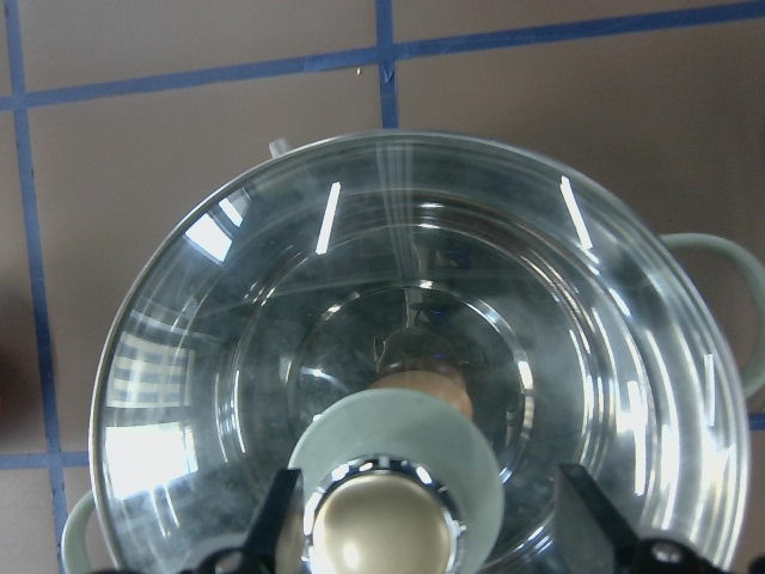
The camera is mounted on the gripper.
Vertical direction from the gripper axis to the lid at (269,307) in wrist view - Up.
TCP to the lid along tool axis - 12.1 cm.
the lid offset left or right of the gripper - Left: 7.0 cm.
